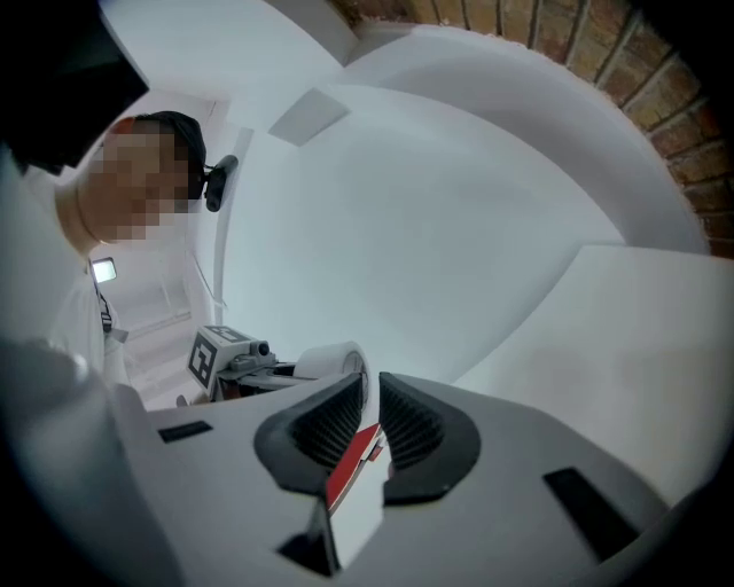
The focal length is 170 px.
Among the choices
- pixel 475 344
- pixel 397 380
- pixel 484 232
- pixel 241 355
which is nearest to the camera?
pixel 397 380

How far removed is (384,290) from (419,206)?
9.80 inches

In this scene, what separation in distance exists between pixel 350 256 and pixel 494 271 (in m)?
0.403

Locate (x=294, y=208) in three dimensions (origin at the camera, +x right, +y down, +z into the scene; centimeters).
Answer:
(-28.5, -31.7, 60.4)

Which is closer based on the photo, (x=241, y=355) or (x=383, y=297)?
(x=241, y=355)

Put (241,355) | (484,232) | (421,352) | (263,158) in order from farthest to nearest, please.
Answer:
(263,158)
(421,352)
(484,232)
(241,355)

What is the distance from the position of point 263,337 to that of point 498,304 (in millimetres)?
1168

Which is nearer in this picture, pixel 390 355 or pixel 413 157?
pixel 413 157

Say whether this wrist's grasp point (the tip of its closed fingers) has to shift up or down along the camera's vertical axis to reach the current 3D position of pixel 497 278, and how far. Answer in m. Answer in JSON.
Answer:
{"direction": "up", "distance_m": 0.082}

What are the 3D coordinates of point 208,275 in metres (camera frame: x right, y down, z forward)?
(-1.353, -0.121, 1.157)

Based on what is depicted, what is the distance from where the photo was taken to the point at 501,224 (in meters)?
0.324

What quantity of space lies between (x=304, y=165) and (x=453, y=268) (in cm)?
62.3

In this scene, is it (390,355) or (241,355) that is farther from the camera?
(390,355)

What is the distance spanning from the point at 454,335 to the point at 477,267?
0.619 feet

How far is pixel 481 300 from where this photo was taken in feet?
1.264

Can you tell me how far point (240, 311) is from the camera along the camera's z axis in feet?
3.467

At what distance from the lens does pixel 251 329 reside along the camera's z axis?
3.355 ft

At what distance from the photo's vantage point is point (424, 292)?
451 mm

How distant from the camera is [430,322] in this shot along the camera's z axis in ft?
1.509

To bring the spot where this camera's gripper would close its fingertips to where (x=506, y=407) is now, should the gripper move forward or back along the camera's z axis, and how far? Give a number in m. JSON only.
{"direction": "back", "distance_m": 0.051}

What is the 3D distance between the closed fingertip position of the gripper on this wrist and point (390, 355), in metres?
0.477

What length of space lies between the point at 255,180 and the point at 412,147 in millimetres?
778

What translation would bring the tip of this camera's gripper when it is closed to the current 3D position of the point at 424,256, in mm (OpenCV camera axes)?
(154, -140, 323)

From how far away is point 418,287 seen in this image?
0.456 meters

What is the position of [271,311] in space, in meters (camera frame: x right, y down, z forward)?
(-0.506, 0.112, 0.835)

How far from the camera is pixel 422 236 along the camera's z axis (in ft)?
1.383

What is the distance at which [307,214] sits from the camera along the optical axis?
57.9 centimetres
